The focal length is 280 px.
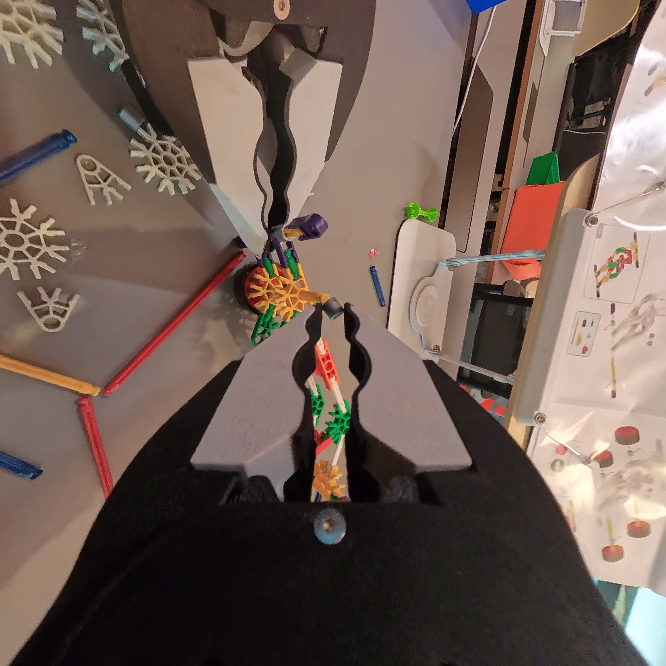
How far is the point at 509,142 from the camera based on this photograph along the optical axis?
149.6 centimetres

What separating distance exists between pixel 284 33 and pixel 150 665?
179mm

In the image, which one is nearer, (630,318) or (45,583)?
(45,583)

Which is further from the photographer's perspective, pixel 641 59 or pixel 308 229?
pixel 641 59

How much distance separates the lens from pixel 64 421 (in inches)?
6.50

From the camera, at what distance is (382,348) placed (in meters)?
0.100

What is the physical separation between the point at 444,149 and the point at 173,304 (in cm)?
40.3

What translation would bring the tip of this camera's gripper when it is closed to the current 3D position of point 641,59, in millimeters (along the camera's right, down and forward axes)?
(268, -223, 91)

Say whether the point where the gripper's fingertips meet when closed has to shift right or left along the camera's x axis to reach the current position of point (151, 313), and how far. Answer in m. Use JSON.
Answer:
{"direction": "left", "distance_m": 0.121}

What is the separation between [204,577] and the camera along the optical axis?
0.043 meters

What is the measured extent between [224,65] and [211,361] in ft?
0.584

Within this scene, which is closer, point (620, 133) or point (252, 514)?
point (252, 514)

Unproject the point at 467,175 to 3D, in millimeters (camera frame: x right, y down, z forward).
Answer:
(217, -253, 449)

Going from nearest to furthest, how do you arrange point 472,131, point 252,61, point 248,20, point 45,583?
point 248,20
point 252,61
point 45,583
point 472,131

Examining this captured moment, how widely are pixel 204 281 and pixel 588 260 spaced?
1.136ft

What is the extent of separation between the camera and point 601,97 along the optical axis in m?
2.783

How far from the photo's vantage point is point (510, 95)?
1487 millimetres

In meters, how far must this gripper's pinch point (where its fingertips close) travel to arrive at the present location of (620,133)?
0.327

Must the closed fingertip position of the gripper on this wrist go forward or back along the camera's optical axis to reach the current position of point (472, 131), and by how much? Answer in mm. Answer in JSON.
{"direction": "forward", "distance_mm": 280}

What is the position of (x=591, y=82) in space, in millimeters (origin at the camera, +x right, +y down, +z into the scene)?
(2567, -2495, 2778)

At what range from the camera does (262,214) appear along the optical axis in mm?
148

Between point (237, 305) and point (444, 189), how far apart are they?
0.370m

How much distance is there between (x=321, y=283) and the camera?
28.2 centimetres

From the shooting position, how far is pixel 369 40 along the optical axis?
0.377 ft

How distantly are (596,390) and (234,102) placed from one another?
15.06 inches

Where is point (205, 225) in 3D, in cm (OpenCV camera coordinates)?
(-9.0, -7.6, 19.9)

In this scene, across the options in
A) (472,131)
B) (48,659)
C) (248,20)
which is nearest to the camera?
(48,659)
